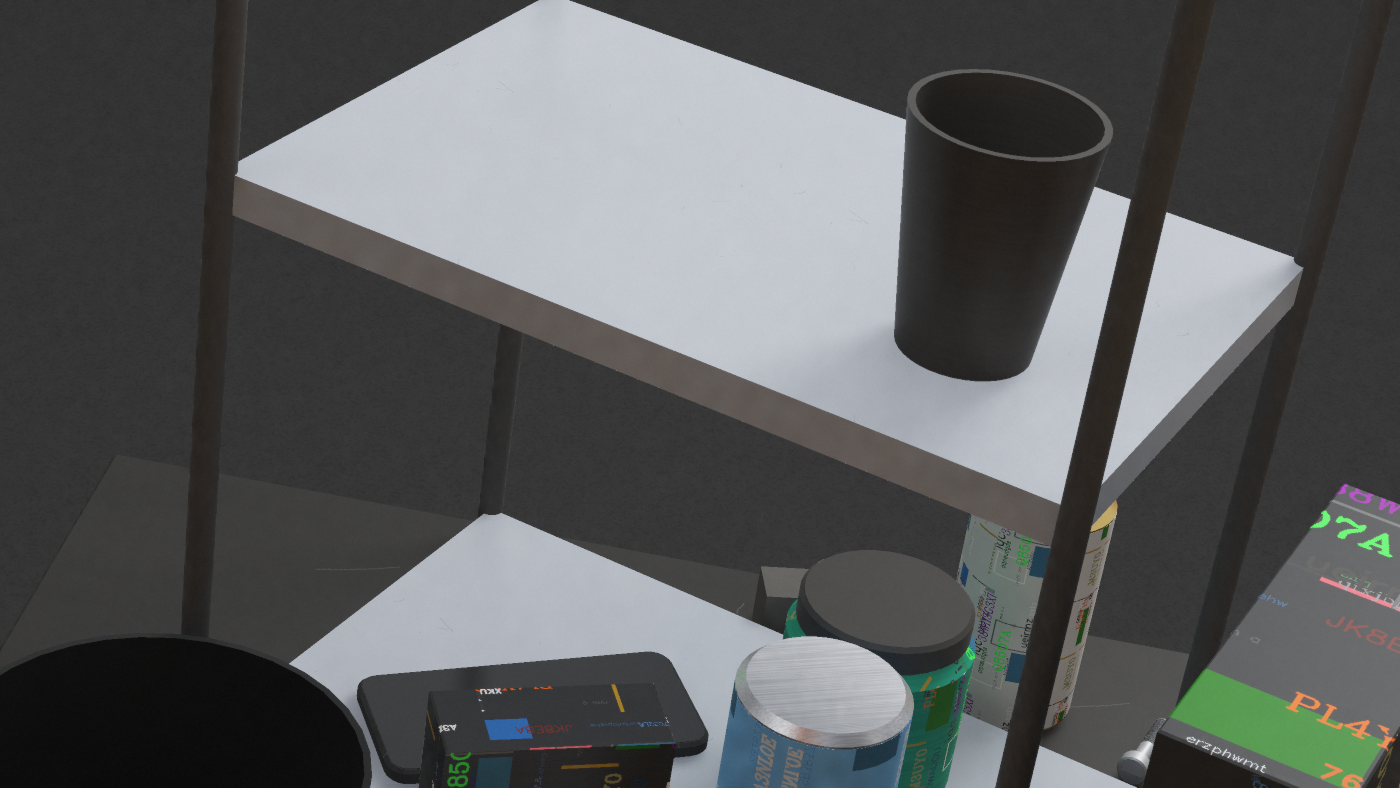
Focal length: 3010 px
Say how far the surface at 490,601 is from the bolt at 1138,758. -> 1 foot
From this vantage point, how far off is the bolt at 1138,758? -> 5 feet
Figure out whether the surface at 965,737 or the cup at 989,215 is nearer the camera. -> the cup at 989,215
What is the depth value of the surface at 490,601? -> 5 feet
Give the depth of the surface at 918,678 relative to the camera. -> 4 feet
